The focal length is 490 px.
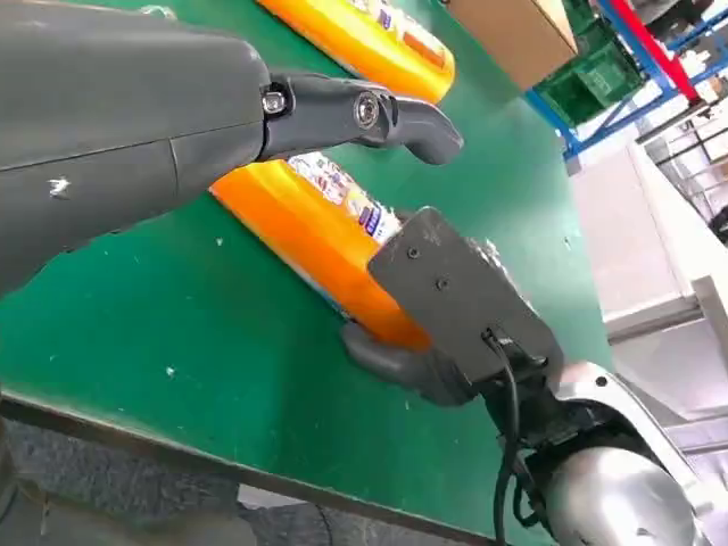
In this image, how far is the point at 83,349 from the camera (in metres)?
0.234

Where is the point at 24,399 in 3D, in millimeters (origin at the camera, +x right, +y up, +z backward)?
(-155, -58, -210)

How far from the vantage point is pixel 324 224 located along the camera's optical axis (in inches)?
12.02

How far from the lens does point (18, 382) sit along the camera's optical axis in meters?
0.210

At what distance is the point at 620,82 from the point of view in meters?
2.408

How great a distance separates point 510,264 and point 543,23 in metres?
0.460

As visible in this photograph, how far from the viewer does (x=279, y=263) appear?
0.347 metres

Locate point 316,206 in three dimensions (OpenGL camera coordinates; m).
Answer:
(-0.030, 0.041, -0.302)

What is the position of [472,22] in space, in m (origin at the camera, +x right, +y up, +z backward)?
(0.175, 0.409, -0.808)

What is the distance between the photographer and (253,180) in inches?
11.69

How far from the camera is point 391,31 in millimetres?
472

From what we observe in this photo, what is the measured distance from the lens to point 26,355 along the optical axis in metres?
0.216

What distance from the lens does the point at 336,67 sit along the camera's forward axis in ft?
1.613
